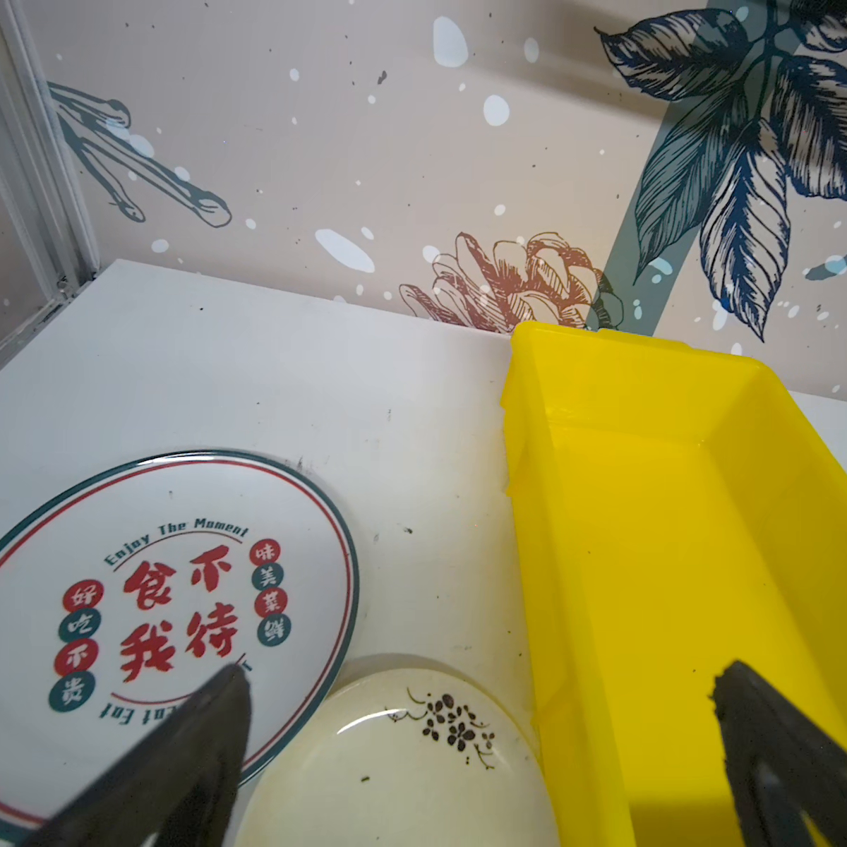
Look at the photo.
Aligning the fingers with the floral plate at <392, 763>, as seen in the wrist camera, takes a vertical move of 18 centimeters down.
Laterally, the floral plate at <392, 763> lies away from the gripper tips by 4 centimeters left.
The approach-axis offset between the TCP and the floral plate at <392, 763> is 9 centimeters.
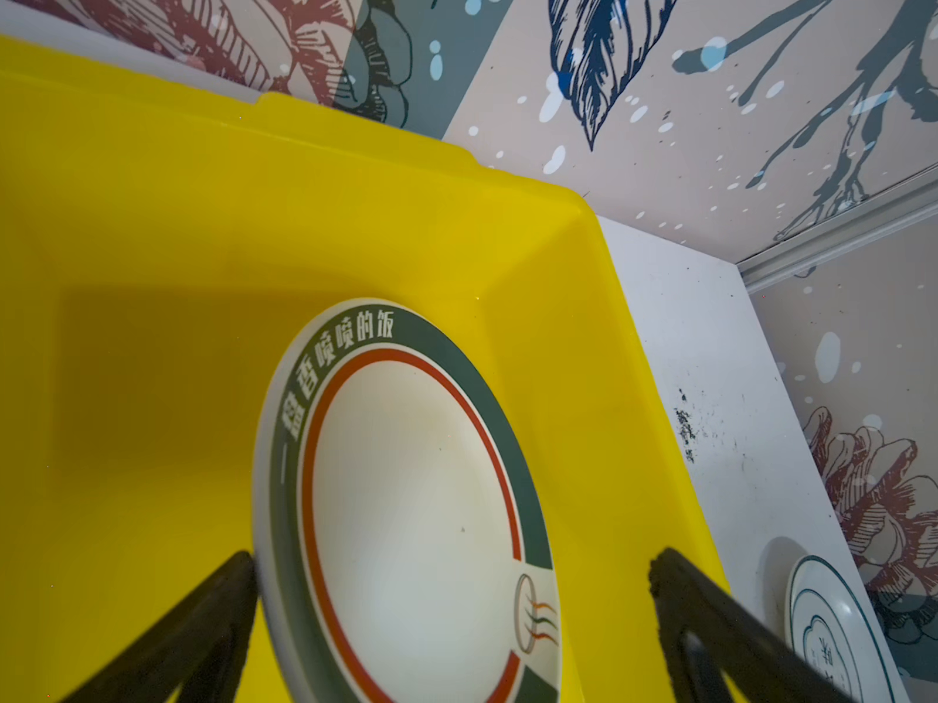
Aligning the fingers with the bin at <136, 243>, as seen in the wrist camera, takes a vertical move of 5 centimeters up.
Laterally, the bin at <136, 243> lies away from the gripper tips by 12 centimeters left.
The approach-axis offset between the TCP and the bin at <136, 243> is 9 centimeters.
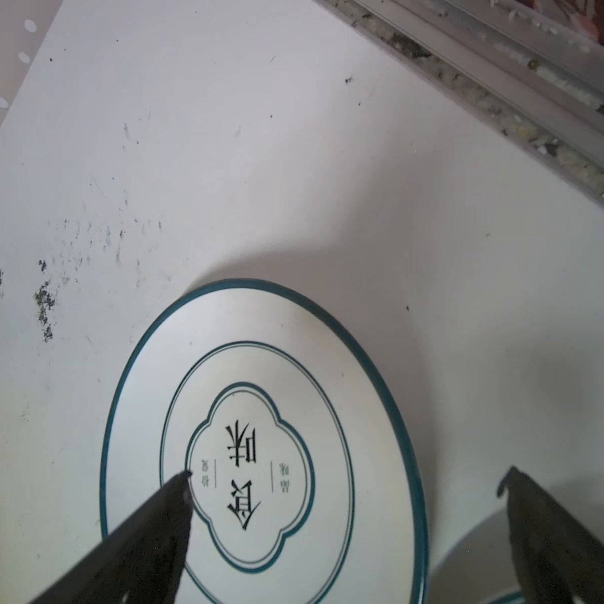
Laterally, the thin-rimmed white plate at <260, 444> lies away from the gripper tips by 4 centimeters left.
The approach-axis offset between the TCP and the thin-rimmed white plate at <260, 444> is 5 centimeters.
